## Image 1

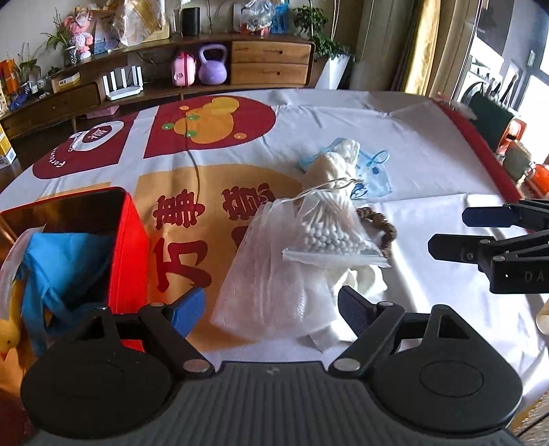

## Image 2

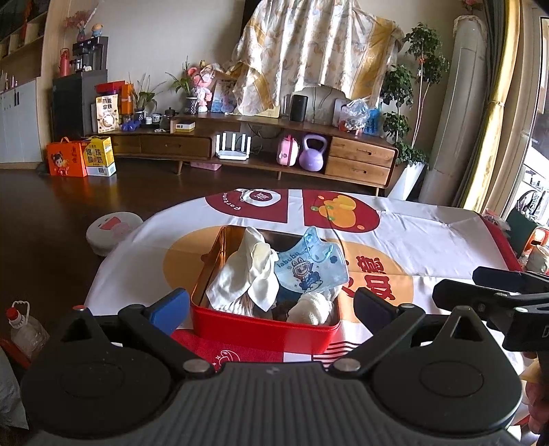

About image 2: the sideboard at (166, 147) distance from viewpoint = 1.75 metres
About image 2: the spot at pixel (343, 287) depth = 0.42 metres
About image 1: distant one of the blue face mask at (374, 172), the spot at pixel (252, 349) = the blue face mask at (374, 172)
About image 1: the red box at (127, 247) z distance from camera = 0.16 metres
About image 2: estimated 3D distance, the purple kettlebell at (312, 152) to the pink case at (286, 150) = 0.19 metres
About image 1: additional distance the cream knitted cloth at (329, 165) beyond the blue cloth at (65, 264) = 0.10 metres
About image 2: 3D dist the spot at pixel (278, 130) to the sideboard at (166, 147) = 0.87 metres
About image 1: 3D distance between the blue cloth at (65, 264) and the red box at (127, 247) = 0.06 metres
